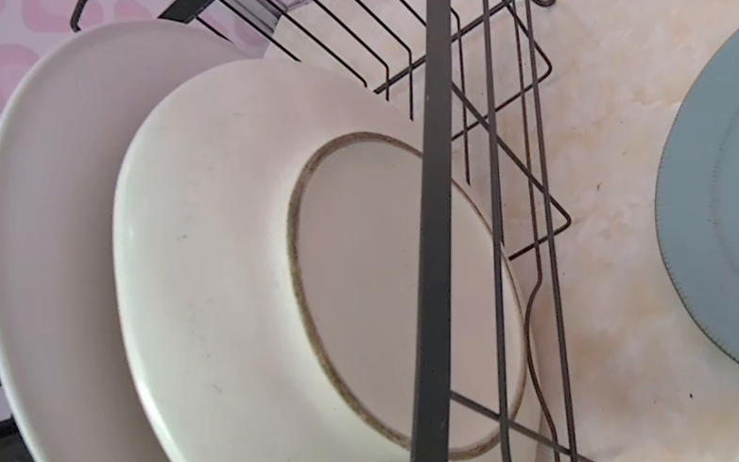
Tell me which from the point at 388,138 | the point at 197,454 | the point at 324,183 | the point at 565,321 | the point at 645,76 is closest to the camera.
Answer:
the point at 197,454

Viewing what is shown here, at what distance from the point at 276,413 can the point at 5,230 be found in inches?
3.36

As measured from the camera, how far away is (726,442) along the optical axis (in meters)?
0.248

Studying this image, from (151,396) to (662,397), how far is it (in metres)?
0.215

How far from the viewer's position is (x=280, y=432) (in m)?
0.208

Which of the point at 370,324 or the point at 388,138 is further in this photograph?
the point at 388,138

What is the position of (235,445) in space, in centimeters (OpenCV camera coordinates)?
(-3.6, 6.0, 20.3)

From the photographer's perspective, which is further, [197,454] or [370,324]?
[370,324]

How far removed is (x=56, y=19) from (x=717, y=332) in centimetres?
77.9

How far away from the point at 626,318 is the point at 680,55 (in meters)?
0.165

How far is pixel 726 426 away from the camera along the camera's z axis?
25.1cm

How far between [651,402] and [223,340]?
0.198 meters

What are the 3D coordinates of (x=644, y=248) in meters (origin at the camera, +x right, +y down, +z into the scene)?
(0.149, 0.008, 0.327)

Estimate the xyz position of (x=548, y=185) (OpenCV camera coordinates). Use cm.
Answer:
(11.5, -2.8, 40.1)

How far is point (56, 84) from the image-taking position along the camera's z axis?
249 millimetres

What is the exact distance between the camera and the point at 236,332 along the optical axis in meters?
0.213

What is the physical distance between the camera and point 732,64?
1.017 feet

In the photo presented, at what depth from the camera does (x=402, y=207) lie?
275mm

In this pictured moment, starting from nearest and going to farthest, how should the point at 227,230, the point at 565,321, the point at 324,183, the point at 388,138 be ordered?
the point at 227,230, the point at 324,183, the point at 388,138, the point at 565,321

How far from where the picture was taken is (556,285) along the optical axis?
14.23 inches

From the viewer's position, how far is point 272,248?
0.746ft

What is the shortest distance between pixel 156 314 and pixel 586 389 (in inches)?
8.25

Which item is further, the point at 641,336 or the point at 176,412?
the point at 641,336
